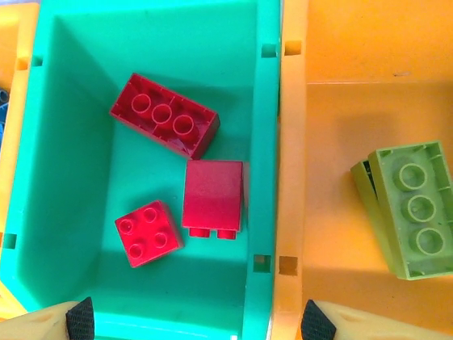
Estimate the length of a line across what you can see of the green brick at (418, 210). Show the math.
Actual size ≈ 6.3 cm
Edges: (404, 146), (433, 275)
Size in pixels = sqrt((433 - 404)^2 + (275 - 146)^2) = 132 px
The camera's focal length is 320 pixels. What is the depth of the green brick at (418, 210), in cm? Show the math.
Distance = focal length * actual size / size in pixels = 320 * 6.3 / 132 = 15.3 cm
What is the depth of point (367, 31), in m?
0.15
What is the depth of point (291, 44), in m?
0.13
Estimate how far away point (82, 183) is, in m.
0.19
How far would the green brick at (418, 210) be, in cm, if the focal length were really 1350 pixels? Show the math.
Distance = focal length * actual size / size in pixels = 1350 * 6.3 / 132 = 64.4 cm
